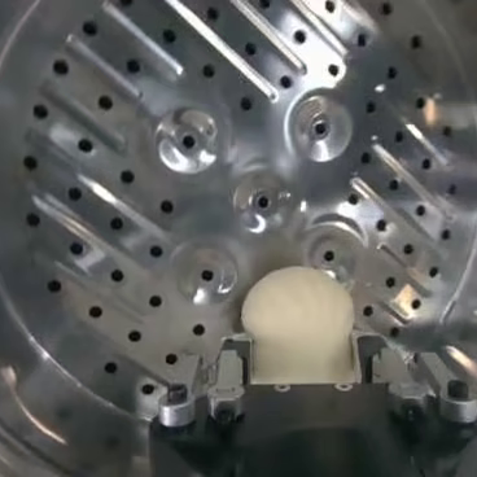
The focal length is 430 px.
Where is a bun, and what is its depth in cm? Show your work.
Location: (294, 318)
Opposite edges: (245, 331), (354, 321)
Size in the image = √((354 - 245)² + (331 - 321)²) = 109 px
Actual size ≈ 6.0 cm
Distance from the camera = focal length × actual size / size in the image = 430 × 6.0 / 109 = 23.7 cm
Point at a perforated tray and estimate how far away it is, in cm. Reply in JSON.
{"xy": [254, 156], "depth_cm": 22.9}
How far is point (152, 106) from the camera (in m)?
0.213
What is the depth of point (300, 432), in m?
0.139
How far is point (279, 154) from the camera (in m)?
0.232
